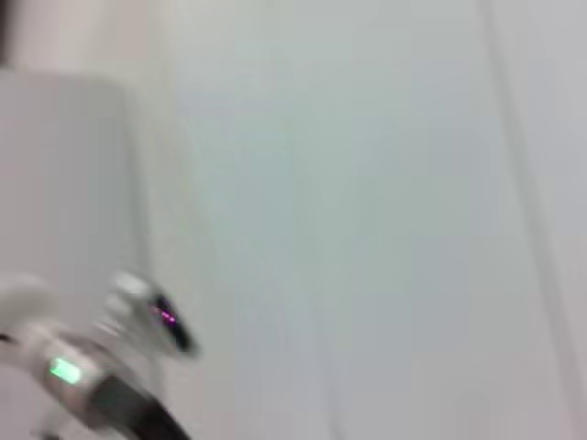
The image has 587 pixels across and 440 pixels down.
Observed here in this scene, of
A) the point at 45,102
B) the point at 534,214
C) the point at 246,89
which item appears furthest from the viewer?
the point at 45,102

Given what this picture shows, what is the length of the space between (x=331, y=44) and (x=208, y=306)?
53.3 cm

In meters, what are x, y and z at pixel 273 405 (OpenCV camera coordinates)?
(-0.040, 0.282, 0.855)

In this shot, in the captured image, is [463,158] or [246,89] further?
[246,89]

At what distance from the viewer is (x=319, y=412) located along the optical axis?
76.3 cm

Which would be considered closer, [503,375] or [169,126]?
[503,375]

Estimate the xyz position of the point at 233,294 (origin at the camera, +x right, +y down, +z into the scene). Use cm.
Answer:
(-11.2, 12.4, 93.9)

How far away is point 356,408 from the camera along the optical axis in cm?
70.2

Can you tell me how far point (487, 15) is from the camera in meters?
0.540

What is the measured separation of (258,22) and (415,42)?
29.2cm

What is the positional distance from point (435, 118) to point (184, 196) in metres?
0.604

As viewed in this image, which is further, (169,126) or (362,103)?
(169,126)

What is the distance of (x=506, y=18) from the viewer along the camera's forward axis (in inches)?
20.68

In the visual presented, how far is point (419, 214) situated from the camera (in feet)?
2.007

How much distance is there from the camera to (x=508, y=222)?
534 mm

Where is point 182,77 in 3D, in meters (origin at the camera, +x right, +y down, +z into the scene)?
(-0.219, -0.269, 1.037)

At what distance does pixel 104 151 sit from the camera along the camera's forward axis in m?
1.239

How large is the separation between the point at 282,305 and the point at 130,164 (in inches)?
24.39

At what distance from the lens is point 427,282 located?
23.92 inches

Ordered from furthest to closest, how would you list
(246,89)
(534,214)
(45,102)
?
(45,102) > (246,89) > (534,214)

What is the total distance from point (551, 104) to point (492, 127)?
5.8 centimetres

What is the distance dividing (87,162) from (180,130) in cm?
28.4

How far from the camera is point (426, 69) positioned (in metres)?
0.596
